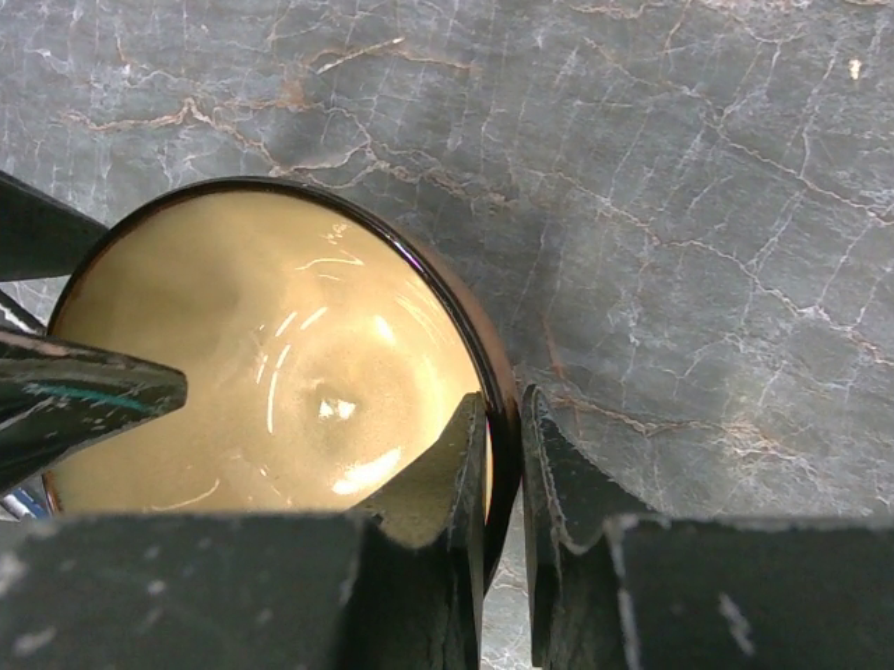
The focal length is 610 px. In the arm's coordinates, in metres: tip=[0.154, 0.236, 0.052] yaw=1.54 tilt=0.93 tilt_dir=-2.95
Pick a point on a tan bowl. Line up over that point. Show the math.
Tan bowl: at (250, 285)
Where the gripper would land: (546, 390)
Error right in the picture ≈ -0.079 m
Error up in the picture ≈ 0.033 m
Picture right, in the arm's axes = (cos(yaw), sin(yaw)) = (cos(1.54), sin(1.54)) = (0.031, 1.000)
Picture up, in the arm's axes = (-sin(yaw), cos(yaw)) = (-1.000, 0.031)
Move = error right * picture right + error up * picture up = -0.079 * (0.031, 1.000) + 0.033 * (-1.000, 0.031) = (-0.035, -0.078) m
Target = tip + move = (0.154, 0.236) + (-0.035, -0.078) = (0.119, 0.158) m
Distance to move = sqrt((-0.035)^2 + (-0.078)^2) = 0.085 m
Lined up before moving (within 0.02 m)? 0.085 >= 0.02, so no
